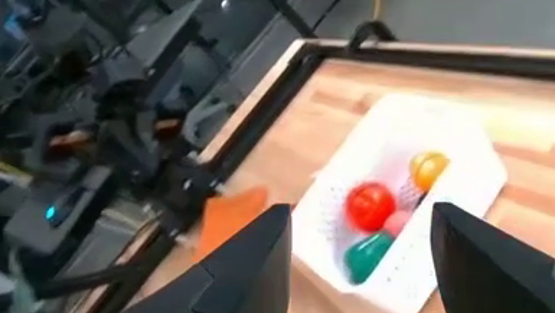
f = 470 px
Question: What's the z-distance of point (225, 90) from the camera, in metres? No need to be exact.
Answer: 3.82

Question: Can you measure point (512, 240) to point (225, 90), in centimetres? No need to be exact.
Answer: 381

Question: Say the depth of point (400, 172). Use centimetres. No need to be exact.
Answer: 53

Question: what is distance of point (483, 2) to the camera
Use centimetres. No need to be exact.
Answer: 216

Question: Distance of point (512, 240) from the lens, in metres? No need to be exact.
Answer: 0.08

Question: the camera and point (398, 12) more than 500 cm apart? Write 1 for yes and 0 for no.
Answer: 0

